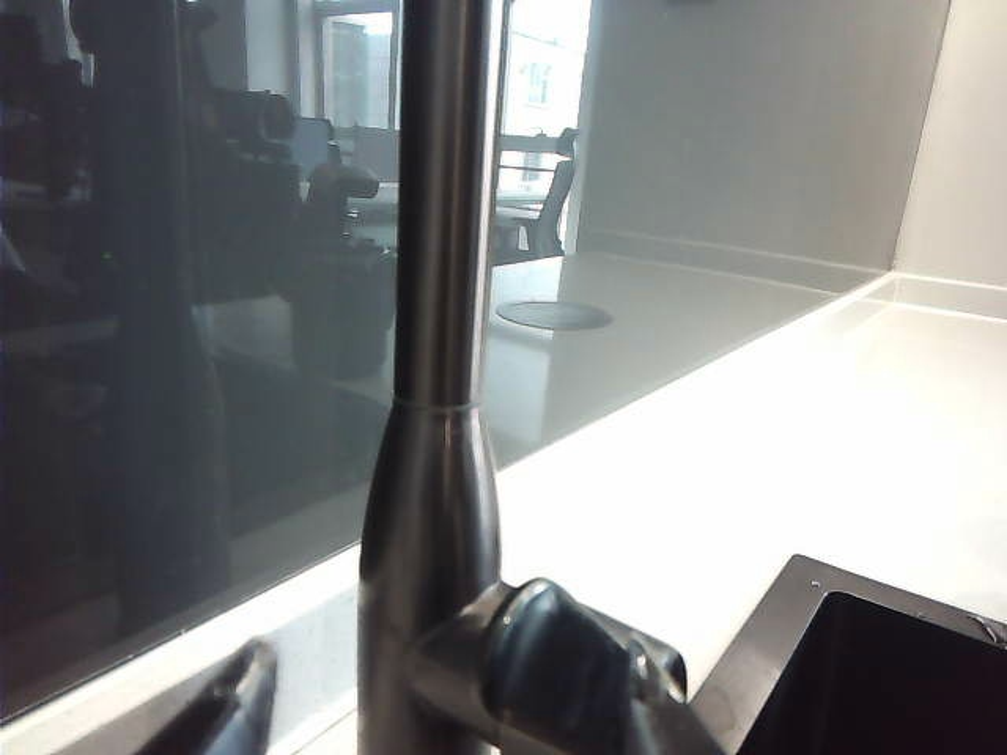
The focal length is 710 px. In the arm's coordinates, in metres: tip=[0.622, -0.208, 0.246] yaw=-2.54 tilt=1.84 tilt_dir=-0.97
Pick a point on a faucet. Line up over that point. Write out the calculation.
Faucet: pixel (589, 692)
Going straight down, the gripper lands: below the image
Gap right in the image ≈ 0.020 m
Gap up in the image ≈ 0.017 m
Image right, in the arm's axes = (cos(yaw), sin(yaw)) = (cos(-2.54), sin(-2.54)) = (-0.824, -0.566)
Image up, in the arm's axes = (-sin(yaw), cos(yaw)) = (0.566, -0.824)
Move = gap right * image right + gap up * image up = 0.020 * (-0.824, -0.566) + 0.017 * (0.566, -0.824) = (-0.007, -0.025) m
New position = tip + move = (0.622, -0.208) + (-0.007, -0.025) = (0.615, -0.233) m
Distance to move = sqrt((-0.007)^2 + (-0.025)^2) = 0.026 m
Lined up already (within 0.02 m)? 0.026 >= 0.02, so no
